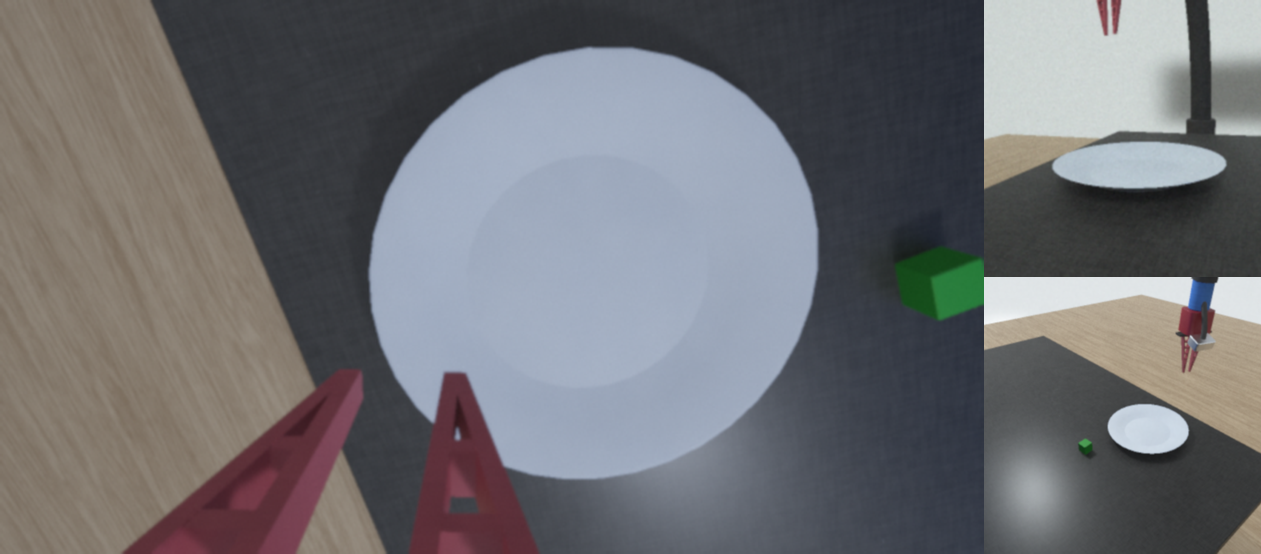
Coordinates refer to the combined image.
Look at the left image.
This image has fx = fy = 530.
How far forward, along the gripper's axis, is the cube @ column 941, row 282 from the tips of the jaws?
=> 7.9 inches
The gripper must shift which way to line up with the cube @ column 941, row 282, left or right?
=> right
